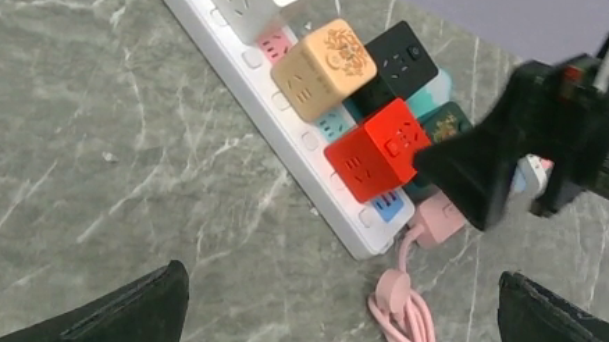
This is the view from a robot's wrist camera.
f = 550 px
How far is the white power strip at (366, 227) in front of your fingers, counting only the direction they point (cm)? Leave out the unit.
22
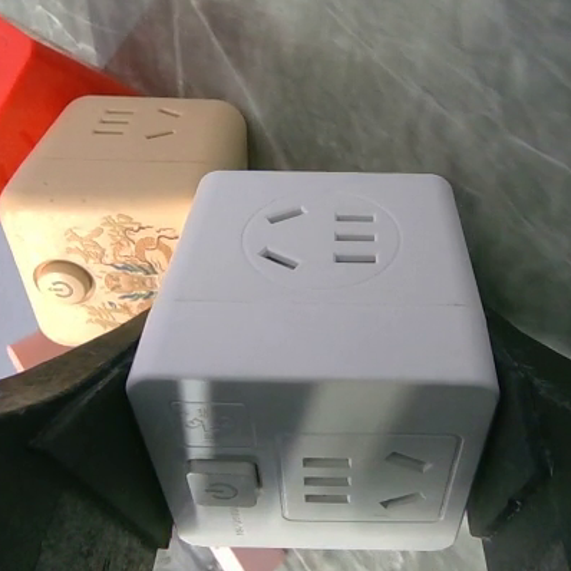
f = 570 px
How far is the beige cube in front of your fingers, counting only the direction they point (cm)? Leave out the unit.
1
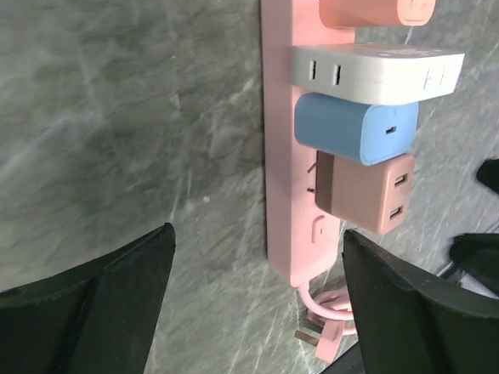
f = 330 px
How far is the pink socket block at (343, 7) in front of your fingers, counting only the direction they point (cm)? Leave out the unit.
7
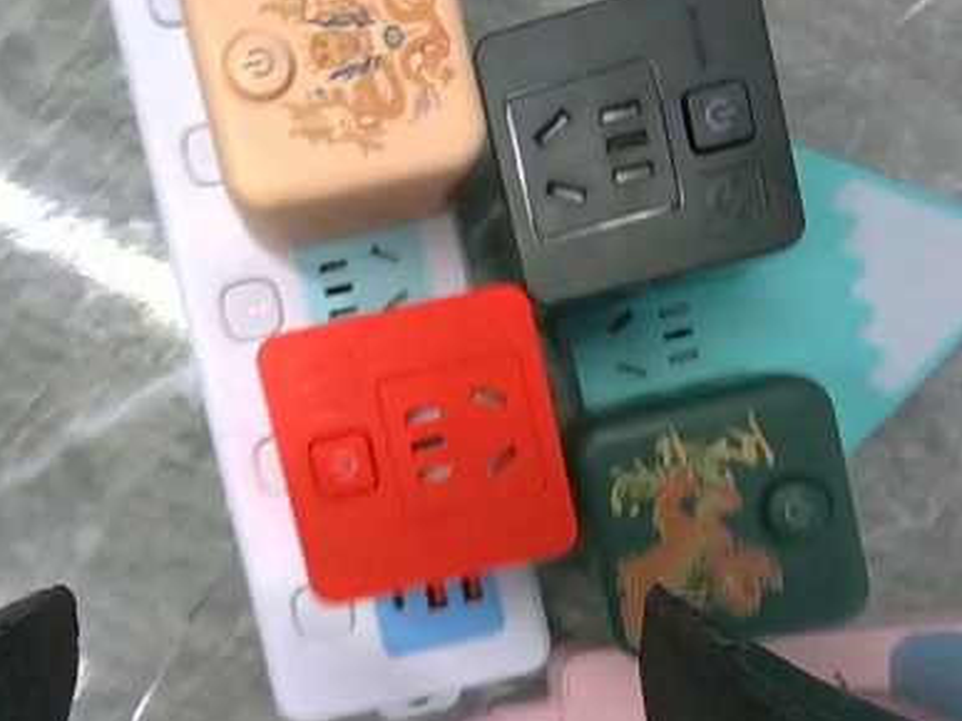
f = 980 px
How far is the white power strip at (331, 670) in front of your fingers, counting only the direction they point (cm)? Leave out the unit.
5
